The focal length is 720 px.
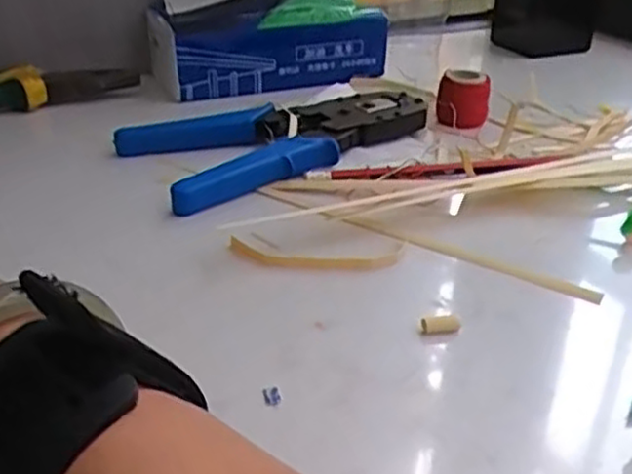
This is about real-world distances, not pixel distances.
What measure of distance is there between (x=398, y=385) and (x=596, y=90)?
0.42 metres

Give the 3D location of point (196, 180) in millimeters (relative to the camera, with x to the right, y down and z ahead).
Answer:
(-63, -29, 379)

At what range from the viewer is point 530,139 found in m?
0.47

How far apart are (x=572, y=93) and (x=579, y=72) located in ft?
0.20

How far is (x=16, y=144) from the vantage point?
490mm

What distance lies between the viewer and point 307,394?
0.849ft

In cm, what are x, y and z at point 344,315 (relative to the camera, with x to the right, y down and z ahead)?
(1.2, 3.2, 29.5)

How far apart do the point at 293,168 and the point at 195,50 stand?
6.38 inches

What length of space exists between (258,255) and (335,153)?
4.60 inches

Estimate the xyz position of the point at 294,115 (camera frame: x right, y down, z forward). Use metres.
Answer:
(-0.014, -0.077, 0.458)

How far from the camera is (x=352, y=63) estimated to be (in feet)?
1.90

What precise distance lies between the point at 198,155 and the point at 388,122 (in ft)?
0.40

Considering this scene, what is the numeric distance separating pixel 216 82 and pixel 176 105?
1.37 inches

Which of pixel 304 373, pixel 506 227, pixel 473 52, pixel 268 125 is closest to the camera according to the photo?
pixel 304 373

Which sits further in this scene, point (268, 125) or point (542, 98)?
point (542, 98)

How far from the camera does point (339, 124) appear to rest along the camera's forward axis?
1.495 feet

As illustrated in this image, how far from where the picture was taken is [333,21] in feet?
1.85

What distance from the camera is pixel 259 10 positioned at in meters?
0.57

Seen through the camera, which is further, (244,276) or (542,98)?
(542,98)

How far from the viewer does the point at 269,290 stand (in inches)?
12.45

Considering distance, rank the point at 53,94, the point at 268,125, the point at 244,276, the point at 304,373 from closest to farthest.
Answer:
the point at 304,373, the point at 244,276, the point at 268,125, the point at 53,94

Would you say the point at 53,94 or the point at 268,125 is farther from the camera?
the point at 53,94

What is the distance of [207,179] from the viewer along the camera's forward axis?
1.249 feet
